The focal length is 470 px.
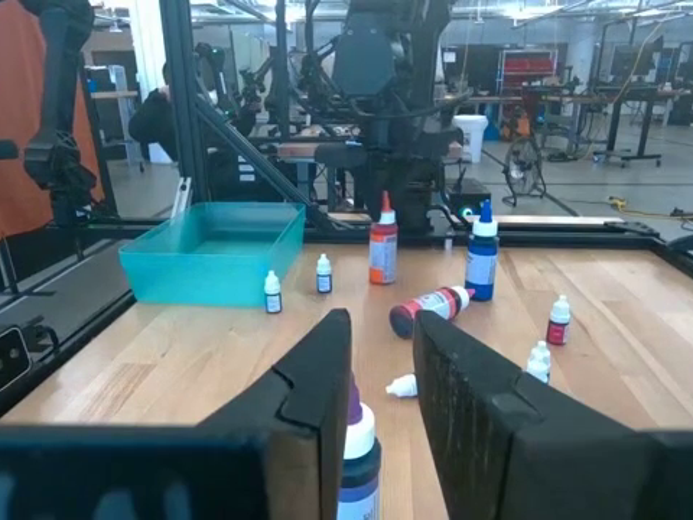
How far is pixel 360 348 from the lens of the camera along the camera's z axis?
1.542 ft

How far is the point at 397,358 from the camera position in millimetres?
452

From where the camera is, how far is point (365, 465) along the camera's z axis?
21.6cm

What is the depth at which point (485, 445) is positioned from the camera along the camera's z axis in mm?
68

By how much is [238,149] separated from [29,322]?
1.389 ft

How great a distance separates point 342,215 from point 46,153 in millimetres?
486

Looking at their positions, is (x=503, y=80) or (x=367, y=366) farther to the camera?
(x=503, y=80)

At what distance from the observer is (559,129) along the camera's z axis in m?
3.97

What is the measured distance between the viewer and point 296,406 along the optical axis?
0.06 m

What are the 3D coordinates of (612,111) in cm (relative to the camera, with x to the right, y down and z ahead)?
(223.6, -124.3, 393.9)

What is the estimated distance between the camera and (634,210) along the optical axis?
3.28 meters

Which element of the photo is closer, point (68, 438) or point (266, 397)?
point (68, 438)

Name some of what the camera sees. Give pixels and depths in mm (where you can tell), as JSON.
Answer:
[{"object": "blue bottle", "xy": [481, 254], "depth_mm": 542}, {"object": "red bottle", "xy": [435, 306]}]

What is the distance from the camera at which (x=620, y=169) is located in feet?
13.02

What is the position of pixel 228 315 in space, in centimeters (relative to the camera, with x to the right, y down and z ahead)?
(-13.5, 6.3, 53.6)

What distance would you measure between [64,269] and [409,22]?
289.4 cm

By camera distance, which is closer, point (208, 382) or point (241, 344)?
point (208, 382)
